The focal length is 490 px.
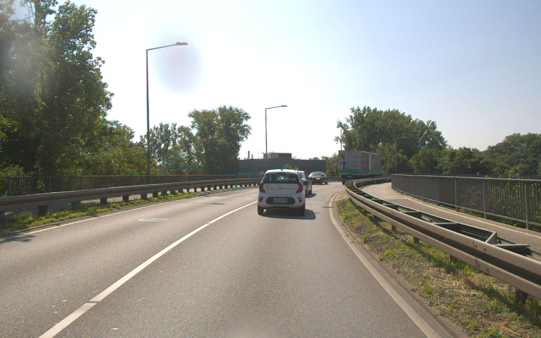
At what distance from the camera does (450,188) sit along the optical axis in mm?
15878

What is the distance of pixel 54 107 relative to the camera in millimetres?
19460

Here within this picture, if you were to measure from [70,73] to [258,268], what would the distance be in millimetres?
15369

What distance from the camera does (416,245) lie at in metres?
8.23

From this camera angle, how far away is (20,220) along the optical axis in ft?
39.5

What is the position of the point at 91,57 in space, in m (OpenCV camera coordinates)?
(-8.23, -4.88, 22.44)

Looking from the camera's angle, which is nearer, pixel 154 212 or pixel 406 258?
pixel 406 258

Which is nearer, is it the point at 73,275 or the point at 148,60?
the point at 73,275

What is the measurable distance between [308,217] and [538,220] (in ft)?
22.2

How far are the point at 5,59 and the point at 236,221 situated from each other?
27.3 feet

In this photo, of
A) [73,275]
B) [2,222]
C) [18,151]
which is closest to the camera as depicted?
[73,275]

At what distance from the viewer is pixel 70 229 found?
1158cm

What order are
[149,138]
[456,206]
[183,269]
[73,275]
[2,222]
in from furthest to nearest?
[149,138], [456,206], [2,222], [183,269], [73,275]

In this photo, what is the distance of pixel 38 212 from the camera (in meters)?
14.1

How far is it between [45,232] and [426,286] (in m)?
8.52

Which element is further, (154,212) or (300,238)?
(154,212)

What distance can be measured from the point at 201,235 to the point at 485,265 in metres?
6.82

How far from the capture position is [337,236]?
10.9m

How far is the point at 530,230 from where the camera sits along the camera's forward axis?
984 cm

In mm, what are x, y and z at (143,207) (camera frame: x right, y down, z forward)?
(-4682, 1354, 18033)

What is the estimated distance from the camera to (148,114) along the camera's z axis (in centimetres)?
3019

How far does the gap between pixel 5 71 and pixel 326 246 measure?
38.1ft

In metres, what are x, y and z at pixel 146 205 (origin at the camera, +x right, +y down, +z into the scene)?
(-4.82, 1.34, 19.09)
